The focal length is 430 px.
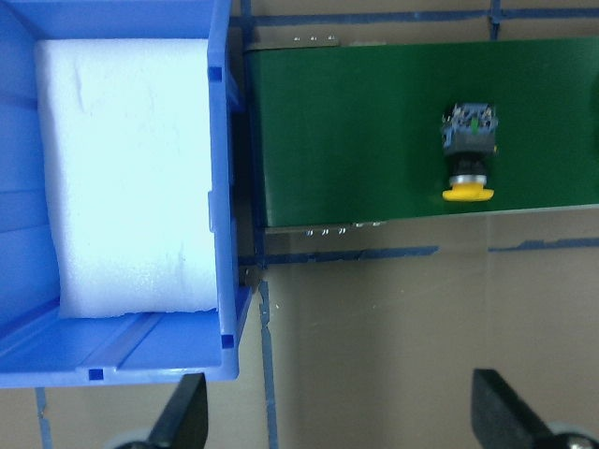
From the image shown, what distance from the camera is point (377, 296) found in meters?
0.458

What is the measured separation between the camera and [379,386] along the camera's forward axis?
0.469m

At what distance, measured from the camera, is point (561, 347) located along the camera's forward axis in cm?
47.4

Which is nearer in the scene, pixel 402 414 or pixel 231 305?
pixel 231 305

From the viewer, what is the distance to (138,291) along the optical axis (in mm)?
411

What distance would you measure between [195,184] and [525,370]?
403 mm

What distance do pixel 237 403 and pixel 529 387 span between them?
320 millimetres

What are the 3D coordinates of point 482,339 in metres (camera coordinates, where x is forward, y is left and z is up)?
(0.468, -0.195, -0.122)

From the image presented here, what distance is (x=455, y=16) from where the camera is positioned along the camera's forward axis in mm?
432

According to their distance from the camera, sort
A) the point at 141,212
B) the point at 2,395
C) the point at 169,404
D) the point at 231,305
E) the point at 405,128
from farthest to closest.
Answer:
the point at 2,395
the point at 141,212
the point at 405,128
the point at 231,305
the point at 169,404

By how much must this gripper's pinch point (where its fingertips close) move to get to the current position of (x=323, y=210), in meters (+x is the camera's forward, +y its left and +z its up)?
(0.209, -0.006, 0.070)

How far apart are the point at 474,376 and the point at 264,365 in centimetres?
34.7

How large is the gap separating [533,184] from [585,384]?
0.852 ft

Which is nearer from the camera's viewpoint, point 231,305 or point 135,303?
point 231,305

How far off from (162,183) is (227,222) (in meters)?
0.130

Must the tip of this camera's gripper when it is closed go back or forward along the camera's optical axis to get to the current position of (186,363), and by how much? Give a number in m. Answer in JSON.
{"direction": "forward", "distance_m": 0.162}

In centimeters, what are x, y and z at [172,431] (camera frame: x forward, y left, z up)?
(11.2, 3.3, -5.3)

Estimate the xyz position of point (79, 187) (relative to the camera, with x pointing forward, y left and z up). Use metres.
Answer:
(0.399, 0.205, 0.036)

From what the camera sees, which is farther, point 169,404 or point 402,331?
point 402,331

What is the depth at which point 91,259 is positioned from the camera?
40.5 centimetres

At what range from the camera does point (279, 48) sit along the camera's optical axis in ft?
1.165

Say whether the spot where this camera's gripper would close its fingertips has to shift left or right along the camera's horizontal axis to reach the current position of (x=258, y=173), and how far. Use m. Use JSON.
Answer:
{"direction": "left", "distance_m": 0.049}

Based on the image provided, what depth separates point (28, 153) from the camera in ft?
1.254

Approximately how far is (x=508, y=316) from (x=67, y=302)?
1.467 ft

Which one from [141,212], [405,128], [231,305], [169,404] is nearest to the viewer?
[169,404]

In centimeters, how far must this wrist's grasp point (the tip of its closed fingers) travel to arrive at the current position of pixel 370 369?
32.7

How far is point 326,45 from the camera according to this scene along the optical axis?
35.7 cm
